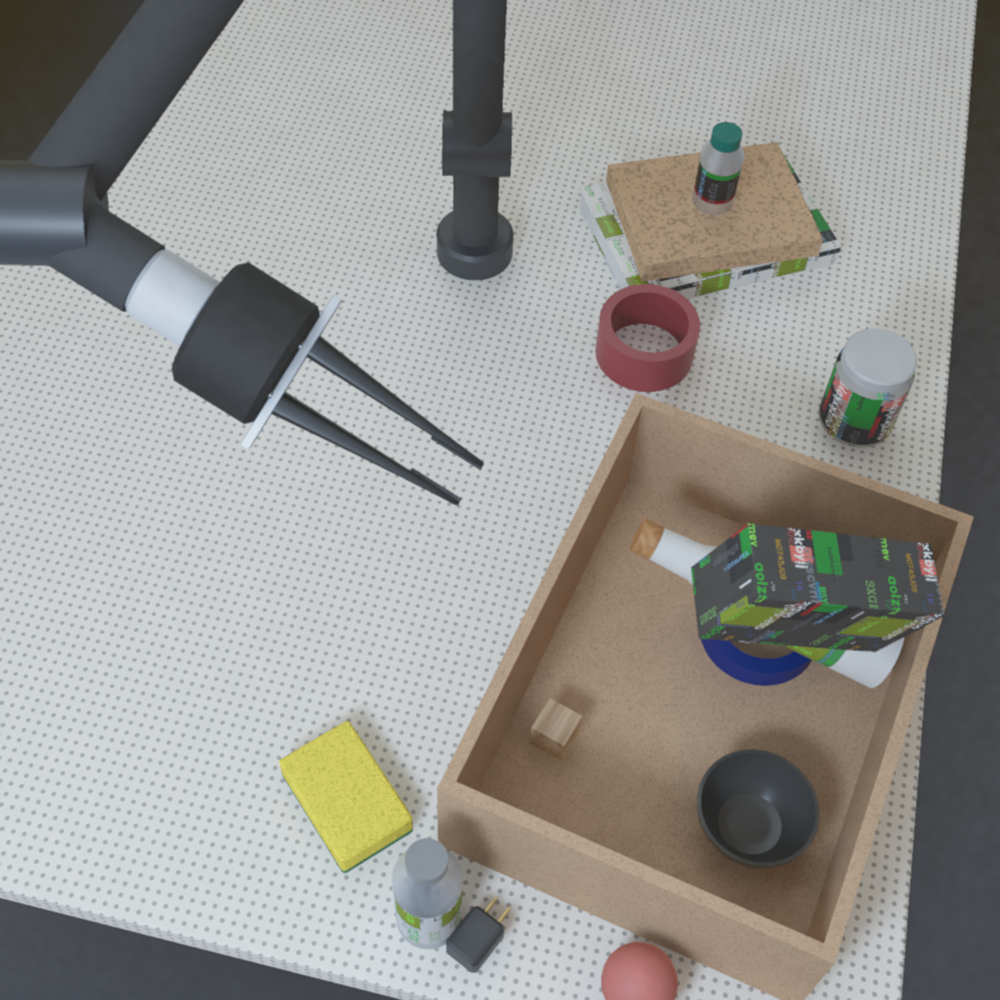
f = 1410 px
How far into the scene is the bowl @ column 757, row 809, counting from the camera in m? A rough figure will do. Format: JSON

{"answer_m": 1.1}

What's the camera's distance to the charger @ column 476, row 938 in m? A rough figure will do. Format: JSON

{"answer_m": 1.1}

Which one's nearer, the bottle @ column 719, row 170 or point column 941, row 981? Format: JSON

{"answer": "bottle @ column 719, row 170"}

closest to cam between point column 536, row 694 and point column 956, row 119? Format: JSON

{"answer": "point column 536, row 694"}

